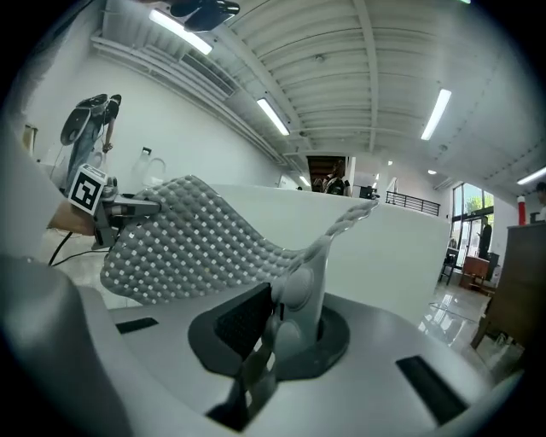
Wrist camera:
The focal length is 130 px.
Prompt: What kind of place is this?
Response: A large, bright indoor room

Prompt: I'd like to know the distance between the bath mat at (196, 238) and the spot at (316, 152). (Unit: feet) Round it.
Response: 13 ft

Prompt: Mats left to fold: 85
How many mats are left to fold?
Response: There are 85 mats left to fold.

Prompt: Is the spot at (290, 116) more remote from the camera than the spot at (316, 152)? Return a boolean.
Response: False

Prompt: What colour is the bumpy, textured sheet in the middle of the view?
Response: Grey

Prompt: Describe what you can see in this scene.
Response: A wide fisheye view shows a gripper holding up a flexible, bumpy sheet, with another device carrying a black and white square marker at the left. Behind it are a plain pale panel and a large room with a high ceiling and strip lights. Tall windows let in daylight on the right.

Prompt: If you measured from the camera, would the bath mat at (196, 238) or the spot at (345, 254) be closer?
Response: The bath mat at (196, 238)

